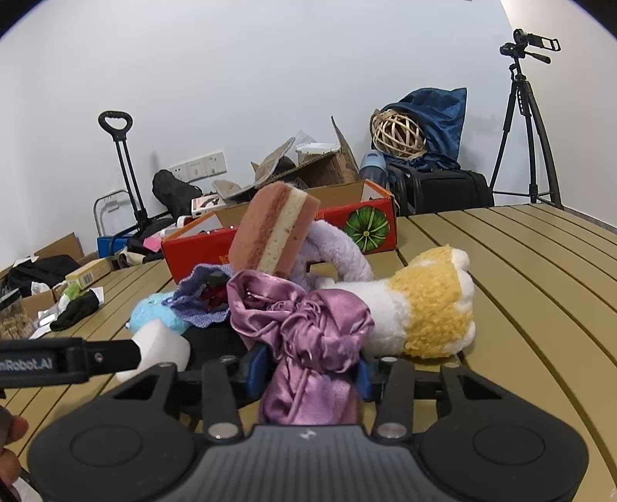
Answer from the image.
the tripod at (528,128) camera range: 26.2in
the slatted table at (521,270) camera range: 9.8in
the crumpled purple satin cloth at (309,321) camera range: 4.8in
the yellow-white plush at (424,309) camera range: 6.1in
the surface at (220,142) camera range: 40.7in
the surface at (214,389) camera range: 2.9in
